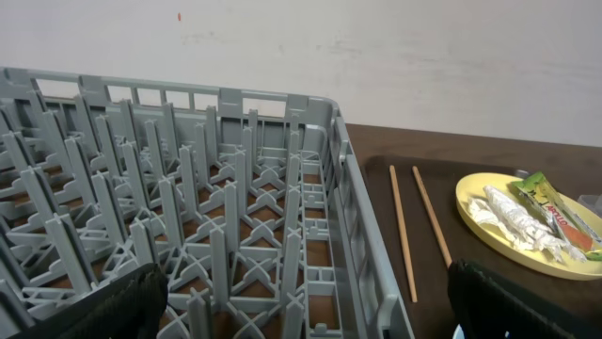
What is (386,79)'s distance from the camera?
0.560 m

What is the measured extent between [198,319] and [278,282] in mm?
76

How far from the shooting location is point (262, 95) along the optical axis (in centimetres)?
41.9

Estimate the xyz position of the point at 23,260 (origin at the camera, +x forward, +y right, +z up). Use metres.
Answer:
(0.266, -0.247, -0.079)

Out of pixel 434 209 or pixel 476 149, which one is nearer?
pixel 434 209

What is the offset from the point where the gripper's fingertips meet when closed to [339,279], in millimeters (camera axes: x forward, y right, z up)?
(174, 33, -62)

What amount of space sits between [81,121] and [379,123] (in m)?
0.494

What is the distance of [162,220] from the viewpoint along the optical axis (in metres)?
0.316

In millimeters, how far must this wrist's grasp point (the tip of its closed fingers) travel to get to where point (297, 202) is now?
167

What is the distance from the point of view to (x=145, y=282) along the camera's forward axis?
8.3cm

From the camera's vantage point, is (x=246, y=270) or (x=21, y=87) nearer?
(x=246, y=270)

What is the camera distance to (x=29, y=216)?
320mm

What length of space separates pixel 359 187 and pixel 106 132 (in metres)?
0.305

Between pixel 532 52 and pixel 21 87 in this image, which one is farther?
pixel 532 52

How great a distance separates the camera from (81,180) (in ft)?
1.041

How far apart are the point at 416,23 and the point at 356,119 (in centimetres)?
19.3

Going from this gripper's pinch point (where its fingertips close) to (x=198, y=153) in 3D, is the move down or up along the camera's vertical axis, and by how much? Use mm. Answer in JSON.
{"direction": "up", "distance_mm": 54}

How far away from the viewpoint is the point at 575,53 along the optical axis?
531 mm

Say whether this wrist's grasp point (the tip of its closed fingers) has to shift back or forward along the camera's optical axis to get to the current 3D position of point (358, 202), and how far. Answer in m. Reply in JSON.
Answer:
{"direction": "forward", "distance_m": 0.146}

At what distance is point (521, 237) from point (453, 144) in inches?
10.18

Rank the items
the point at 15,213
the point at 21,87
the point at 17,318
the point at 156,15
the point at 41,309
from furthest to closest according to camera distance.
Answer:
the point at 156,15 > the point at 21,87 > the point at 15,213 > the point at 41,309 > the point at 17,318

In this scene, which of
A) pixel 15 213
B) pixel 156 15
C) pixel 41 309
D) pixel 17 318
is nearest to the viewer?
pixel 17 318

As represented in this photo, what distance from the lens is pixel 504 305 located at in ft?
0.218

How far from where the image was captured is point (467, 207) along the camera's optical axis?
372 millimetres

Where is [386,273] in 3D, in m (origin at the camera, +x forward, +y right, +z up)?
(0.183, 0.050, -0.062)

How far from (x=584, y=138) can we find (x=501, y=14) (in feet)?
1.096

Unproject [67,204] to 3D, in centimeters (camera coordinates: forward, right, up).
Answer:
(34.0, -26.5, -3.9)
